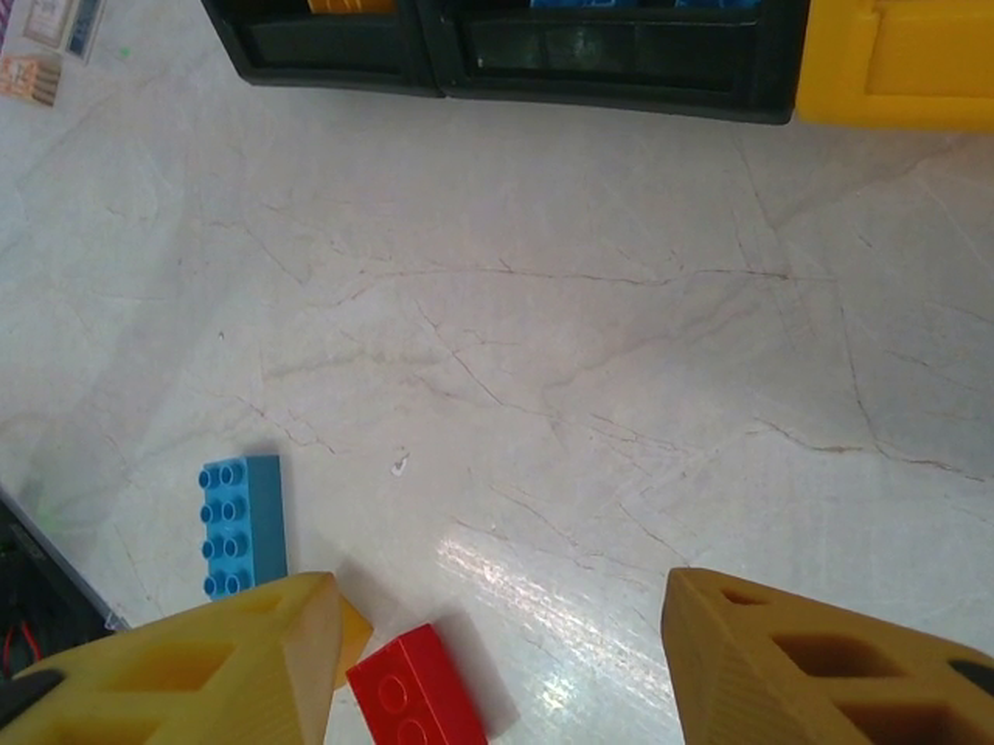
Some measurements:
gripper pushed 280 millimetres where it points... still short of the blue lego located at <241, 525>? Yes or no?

no

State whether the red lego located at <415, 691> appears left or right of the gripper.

left

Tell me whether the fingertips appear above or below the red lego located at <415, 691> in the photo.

above

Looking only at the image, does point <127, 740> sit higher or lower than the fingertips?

lower

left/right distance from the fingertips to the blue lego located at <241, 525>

11.4 centimetres left

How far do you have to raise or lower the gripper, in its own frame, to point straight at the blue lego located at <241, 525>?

10.9 centimetres down

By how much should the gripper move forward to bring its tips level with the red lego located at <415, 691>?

about 7.6 centimetres

